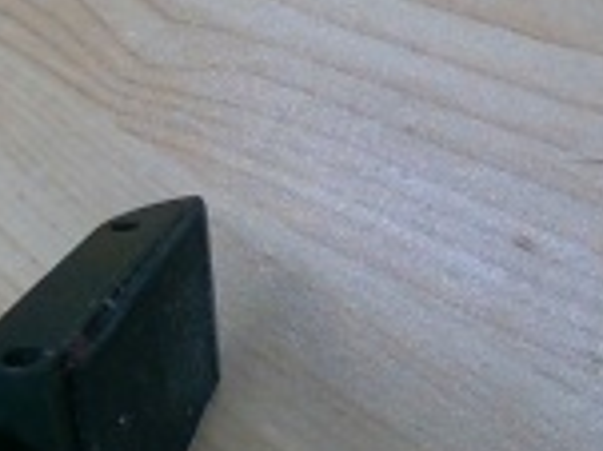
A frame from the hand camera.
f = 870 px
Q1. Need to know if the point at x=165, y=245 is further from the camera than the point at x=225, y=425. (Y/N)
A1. N

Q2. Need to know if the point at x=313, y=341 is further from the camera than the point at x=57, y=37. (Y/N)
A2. N

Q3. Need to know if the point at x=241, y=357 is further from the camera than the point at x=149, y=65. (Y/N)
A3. N

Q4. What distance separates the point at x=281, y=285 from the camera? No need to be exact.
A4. 11 centimeters

